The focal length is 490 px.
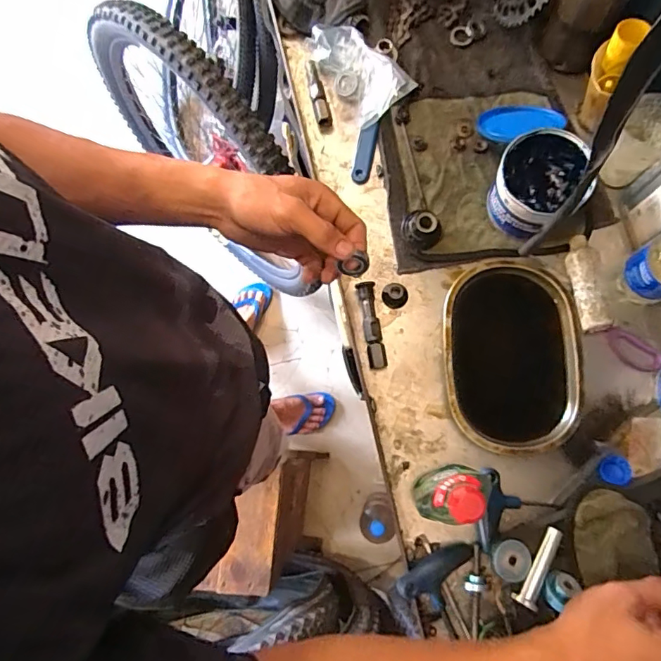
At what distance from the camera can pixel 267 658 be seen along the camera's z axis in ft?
1.271

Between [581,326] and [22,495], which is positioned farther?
[581,326]

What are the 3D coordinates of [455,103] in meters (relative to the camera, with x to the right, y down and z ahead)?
(0.167, -0.301, 0.638)

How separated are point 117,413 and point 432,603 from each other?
0.412 meters

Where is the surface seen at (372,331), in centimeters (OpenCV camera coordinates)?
(5.1, 0.2, 57.7)

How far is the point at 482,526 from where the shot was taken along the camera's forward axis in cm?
52.3

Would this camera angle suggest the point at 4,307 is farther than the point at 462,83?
No

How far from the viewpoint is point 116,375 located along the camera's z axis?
0.958 ft

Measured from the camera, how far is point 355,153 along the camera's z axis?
638 millimetres

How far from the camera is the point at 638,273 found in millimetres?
508

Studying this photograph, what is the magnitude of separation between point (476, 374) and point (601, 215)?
52.1 centimetres

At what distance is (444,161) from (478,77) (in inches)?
5.54

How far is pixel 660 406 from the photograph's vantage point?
533 mm

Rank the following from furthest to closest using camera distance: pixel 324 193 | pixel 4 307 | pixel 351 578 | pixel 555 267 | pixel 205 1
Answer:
pixel 205 1, pixel 351 578, pixel 555 267, pixel 324 193, pixel 4 307

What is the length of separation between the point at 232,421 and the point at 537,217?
399 millimetres

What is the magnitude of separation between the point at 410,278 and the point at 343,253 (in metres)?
0.205

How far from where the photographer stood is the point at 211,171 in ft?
1.395

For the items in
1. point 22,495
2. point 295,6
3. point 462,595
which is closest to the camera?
point 22,495

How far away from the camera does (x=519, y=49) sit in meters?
0.644

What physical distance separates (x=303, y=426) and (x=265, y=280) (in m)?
0.434

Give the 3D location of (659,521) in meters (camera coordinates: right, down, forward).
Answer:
(0.338, 0.196, 0.478)

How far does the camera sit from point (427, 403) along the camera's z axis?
0.569 meters

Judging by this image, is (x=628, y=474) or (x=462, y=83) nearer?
(x=628, y=474)
